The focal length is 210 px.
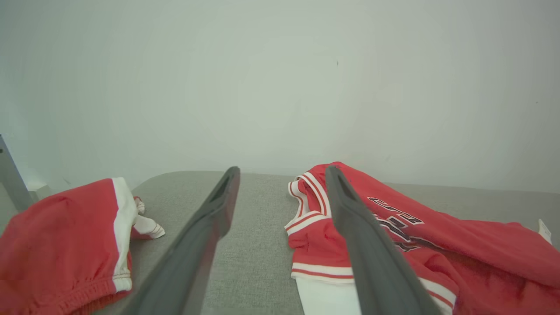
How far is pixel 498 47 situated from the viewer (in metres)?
0.47

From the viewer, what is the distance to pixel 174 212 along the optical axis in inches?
13.26

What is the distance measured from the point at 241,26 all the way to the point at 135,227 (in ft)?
1.62

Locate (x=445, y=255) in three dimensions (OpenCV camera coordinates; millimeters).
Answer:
(195, 104, 238)

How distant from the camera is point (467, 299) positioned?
19.7 cm

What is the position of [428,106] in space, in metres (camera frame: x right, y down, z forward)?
(0.396, -0.161, 0.542)

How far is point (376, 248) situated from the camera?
6.5cm

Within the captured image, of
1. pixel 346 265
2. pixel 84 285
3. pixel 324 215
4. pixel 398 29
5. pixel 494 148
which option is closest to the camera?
pixel 84 285

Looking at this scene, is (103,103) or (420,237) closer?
(420,237)

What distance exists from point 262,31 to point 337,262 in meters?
0.53

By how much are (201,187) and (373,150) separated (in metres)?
0.47

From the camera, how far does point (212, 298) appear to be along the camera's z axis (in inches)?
8.34

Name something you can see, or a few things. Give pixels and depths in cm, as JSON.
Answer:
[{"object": "red jersey", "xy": [460, 245], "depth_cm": 23.7}]

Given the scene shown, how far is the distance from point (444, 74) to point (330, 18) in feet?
1.05

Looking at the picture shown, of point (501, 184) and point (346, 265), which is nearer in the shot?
point (346, 265)

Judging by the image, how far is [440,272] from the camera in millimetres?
213

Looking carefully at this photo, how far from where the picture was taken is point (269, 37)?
0.51 m

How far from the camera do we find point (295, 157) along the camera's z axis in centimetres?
62.2
